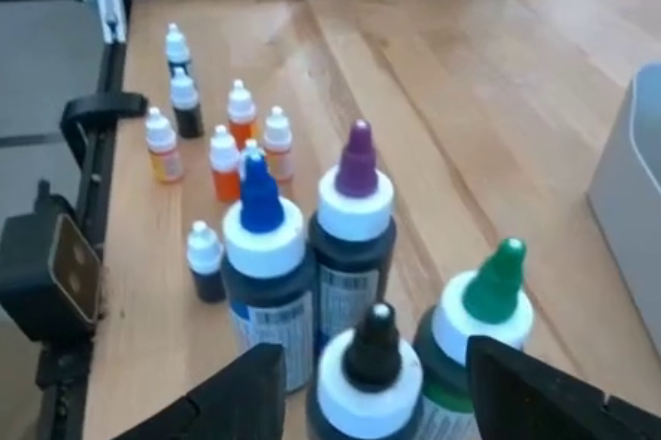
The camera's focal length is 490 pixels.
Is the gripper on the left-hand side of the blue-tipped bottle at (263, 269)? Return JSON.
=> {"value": false}
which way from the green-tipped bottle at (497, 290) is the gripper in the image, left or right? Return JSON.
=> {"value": "left"}
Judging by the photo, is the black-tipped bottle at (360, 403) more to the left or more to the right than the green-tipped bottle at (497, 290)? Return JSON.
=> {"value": "left"}
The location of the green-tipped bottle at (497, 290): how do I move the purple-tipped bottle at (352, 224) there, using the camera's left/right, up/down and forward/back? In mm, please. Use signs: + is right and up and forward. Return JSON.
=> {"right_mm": 38, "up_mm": -21, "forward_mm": -38}
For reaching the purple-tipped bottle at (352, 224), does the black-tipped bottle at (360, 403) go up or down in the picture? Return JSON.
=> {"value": "up"}
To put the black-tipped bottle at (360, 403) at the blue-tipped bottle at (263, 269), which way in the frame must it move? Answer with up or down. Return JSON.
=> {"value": "up"}
